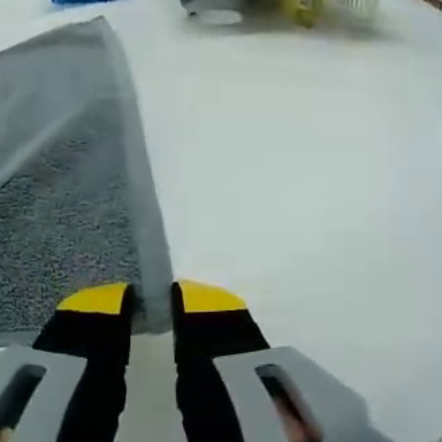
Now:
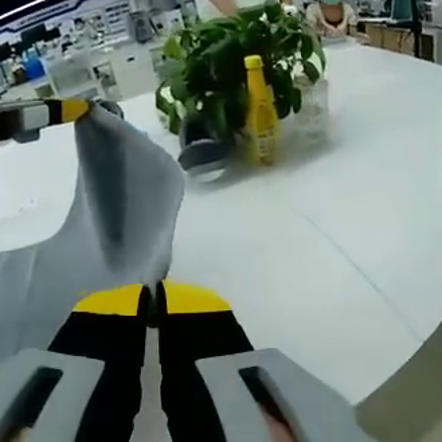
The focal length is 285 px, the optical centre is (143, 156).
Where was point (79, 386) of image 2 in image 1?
on the gripper
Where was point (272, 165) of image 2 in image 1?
[311, 29]
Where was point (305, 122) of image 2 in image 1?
[351, 0]
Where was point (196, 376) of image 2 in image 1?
on the gripper
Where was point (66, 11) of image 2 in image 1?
out of view
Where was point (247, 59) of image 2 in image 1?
out of view
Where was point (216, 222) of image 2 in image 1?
[236, 69]
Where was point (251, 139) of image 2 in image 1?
out of view
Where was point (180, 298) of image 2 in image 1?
on the gripper
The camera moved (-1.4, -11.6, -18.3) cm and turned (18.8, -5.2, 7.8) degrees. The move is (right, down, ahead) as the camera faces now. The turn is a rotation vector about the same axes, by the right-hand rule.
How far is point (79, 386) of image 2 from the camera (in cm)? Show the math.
In image 1: it moves with the camera, so can't triangulate
Depth by eye ≈ 4.9 cm
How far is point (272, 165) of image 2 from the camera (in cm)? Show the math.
In image 1: (311, 29)
Lens distortion: too large to triangulate
Depth by eye ≈ 51.7 cm
